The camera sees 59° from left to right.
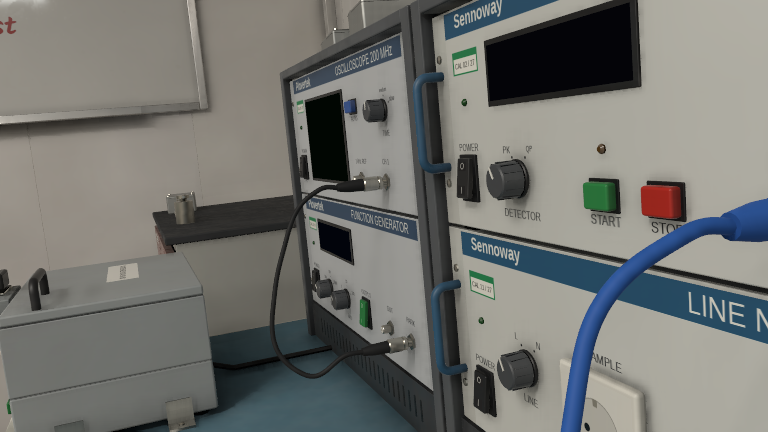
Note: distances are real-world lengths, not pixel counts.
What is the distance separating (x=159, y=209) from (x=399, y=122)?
1391 mm

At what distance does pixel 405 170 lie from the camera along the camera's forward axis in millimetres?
668

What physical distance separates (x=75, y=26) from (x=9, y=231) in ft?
1.85

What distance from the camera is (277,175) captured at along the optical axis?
2007 millimetres

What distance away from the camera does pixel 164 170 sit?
1892mm

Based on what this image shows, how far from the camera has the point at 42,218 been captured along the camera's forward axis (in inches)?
70.57

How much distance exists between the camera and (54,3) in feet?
5.74

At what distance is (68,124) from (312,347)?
1130 millimetres

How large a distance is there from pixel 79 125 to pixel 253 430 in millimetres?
1322

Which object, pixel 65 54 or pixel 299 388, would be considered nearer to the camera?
pixel 299 388

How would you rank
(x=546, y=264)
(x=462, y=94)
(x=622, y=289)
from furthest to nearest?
(x=462, y=94) → (x=546, y=264) → (x=622, y=289)

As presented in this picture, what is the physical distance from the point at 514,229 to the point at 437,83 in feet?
0.52

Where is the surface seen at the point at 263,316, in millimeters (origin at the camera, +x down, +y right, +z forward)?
(198, -238, 1335)

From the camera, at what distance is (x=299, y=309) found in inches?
53.54

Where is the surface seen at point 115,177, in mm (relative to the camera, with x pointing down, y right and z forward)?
(-105, -734, 1848)

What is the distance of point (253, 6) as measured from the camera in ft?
6.37

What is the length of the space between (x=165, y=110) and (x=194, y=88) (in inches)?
4.00

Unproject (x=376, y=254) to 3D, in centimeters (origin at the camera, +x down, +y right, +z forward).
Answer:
(4.5, -0.9, 78.3)

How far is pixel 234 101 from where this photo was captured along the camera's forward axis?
6.379 feet

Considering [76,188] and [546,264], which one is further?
[76,188]

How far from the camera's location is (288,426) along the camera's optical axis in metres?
0.77

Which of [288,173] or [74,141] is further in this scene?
[288,173]

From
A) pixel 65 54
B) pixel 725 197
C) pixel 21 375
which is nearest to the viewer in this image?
pixel 725 197
